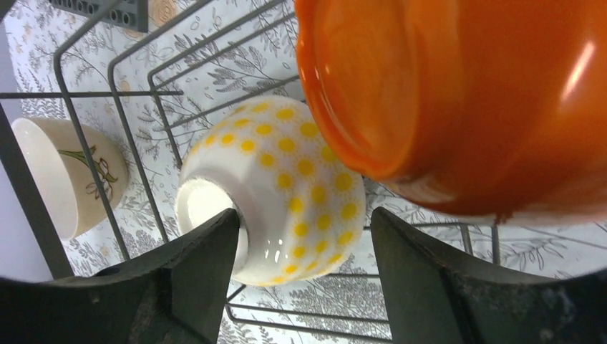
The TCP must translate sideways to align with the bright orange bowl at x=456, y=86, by 2.6 centimetres right.
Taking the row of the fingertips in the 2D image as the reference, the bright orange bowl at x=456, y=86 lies above it.
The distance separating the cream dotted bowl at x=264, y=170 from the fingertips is 2.9 centimetres.
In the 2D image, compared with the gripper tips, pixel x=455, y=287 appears lower.
